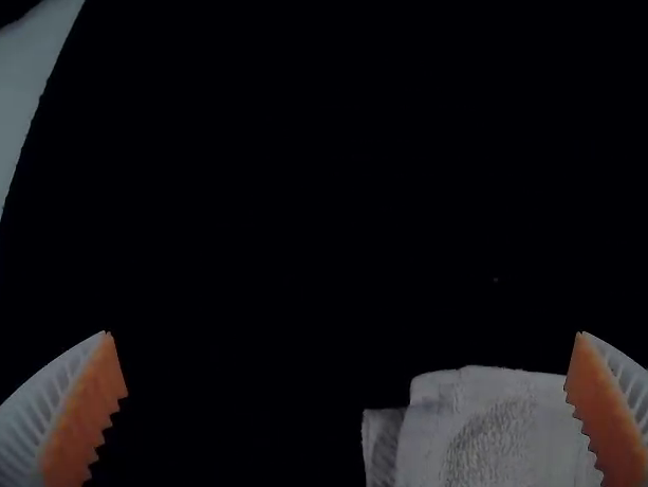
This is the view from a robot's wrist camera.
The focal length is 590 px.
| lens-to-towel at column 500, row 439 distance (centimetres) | 19.7 |
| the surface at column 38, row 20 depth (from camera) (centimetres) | 57.0 |
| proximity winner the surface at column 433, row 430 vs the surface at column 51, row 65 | surface at column 433, row 430 |
